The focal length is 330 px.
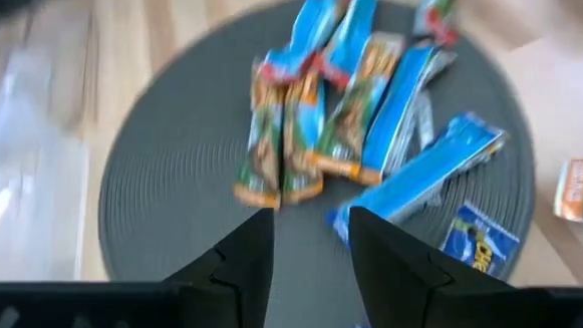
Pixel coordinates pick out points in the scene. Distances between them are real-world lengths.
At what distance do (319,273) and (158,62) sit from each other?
308mm

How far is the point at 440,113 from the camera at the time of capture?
0.27m

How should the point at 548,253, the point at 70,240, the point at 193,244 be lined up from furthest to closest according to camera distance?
the point at 70,240 > the point at 193,244 > the point at 548,253

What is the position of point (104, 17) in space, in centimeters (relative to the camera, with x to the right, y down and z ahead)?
(-26.9, -21.1, 46.0)

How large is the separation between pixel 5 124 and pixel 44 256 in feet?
0.73

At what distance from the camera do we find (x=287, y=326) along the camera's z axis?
225 millimetres

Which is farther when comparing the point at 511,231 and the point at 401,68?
the point at 401,68

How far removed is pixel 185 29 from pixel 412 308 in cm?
41.7

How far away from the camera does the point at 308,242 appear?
247 mm

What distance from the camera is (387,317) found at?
77 mm

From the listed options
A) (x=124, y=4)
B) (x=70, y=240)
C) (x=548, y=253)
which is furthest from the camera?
(x=124, y=4)

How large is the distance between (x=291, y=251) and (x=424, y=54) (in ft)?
0.64

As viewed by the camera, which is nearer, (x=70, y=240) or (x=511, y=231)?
(x=511, y=231)

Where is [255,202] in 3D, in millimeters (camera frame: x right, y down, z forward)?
(-29, 31, 263)

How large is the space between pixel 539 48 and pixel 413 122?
123mm

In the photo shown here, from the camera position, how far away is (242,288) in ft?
0.20

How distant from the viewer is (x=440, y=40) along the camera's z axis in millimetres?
277

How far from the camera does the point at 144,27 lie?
0.42 meters

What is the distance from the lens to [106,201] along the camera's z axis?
0.31 m

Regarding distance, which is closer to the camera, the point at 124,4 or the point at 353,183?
the point at 353,183

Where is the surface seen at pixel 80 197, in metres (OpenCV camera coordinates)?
(-0.216, 0.034, 0.325)

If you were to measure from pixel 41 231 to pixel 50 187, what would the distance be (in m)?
0.05

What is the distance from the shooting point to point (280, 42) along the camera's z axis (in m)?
0.35
